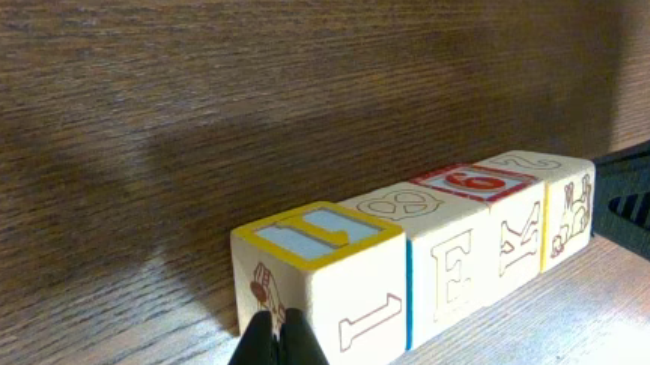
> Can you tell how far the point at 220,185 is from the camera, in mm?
112 millimeters.
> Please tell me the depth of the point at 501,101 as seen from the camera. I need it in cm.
18.0 centimeters.
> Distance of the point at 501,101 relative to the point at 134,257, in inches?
5.4 inches.
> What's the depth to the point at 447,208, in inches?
5.1 inches.
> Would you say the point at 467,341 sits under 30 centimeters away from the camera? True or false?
True.
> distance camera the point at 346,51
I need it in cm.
12.9 centimeters.
